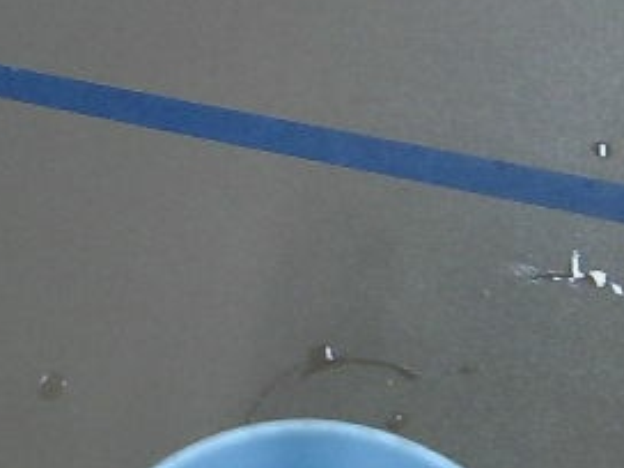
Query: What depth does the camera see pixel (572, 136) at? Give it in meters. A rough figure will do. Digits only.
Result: 0.26
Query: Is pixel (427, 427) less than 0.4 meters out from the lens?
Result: yes
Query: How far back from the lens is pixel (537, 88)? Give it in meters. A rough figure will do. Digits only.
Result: 0.27
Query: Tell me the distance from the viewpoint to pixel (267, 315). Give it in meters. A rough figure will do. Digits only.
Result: 0.24
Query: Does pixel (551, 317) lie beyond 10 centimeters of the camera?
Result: yes
